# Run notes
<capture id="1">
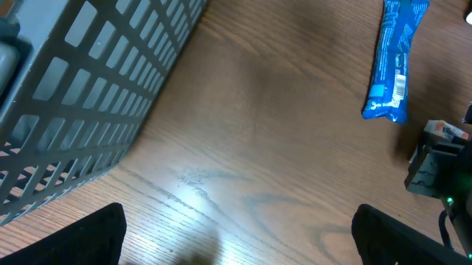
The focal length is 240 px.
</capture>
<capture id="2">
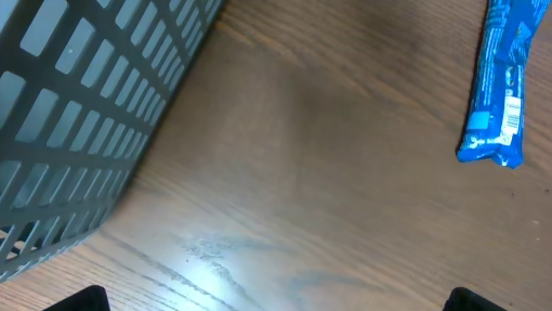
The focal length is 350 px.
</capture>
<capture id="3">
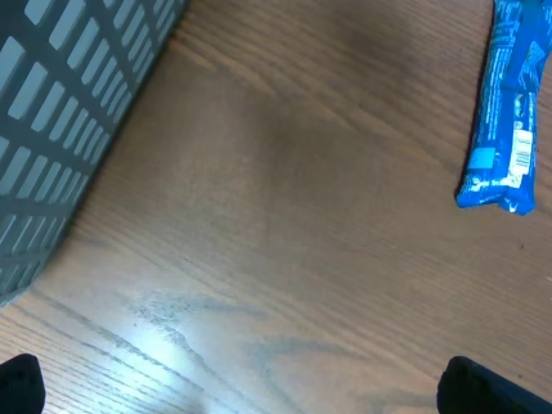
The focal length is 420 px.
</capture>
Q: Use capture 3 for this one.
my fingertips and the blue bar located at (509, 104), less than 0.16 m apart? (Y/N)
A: N
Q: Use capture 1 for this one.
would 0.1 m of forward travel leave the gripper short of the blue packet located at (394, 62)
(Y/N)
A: Y
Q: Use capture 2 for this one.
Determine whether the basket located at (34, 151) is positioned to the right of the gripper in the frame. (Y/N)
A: N
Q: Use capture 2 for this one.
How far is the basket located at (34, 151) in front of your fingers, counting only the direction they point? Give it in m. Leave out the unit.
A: 0.086
